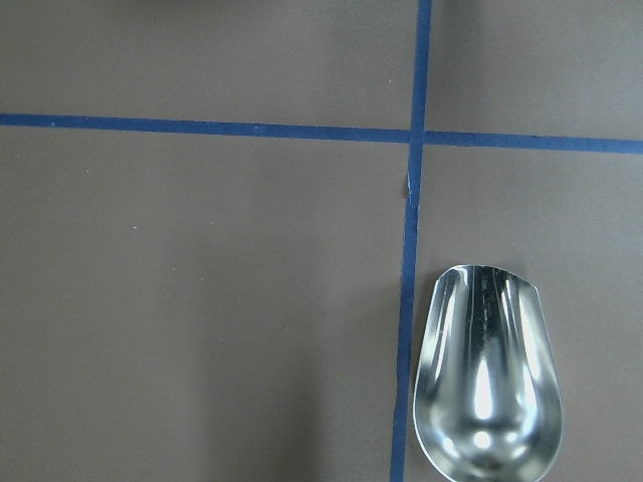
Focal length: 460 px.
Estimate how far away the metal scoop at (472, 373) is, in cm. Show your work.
Real size ~ 9.5 cm
Opposite edges: (417, 373), (555, 373)
Size in pixels = 555 - 417 = 138 px
Depth = focal length * real size / size in pixels = 460 * 9.5 / 138 = 31.7 cm
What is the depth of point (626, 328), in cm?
34.1
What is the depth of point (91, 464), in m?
0.364
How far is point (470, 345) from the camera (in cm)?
33.4
